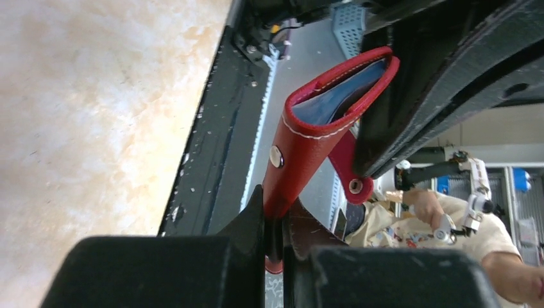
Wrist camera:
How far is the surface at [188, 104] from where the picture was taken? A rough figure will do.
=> about 34 cm
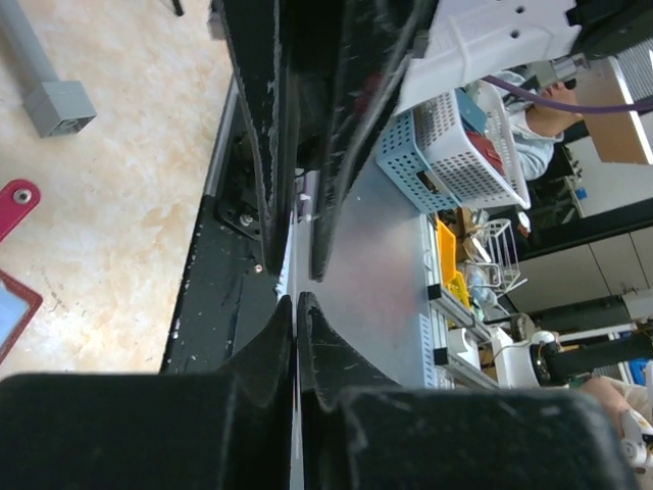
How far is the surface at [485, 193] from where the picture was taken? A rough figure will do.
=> about 84 cm
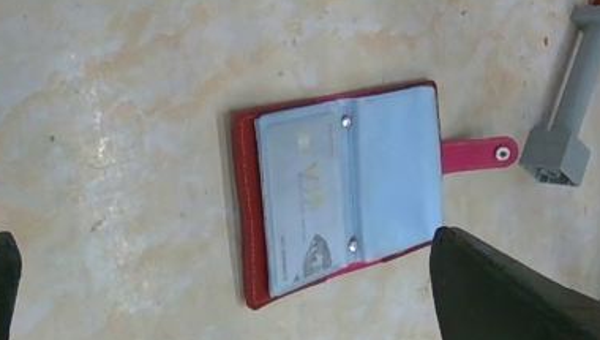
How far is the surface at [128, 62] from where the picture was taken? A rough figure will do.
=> about 31 cm
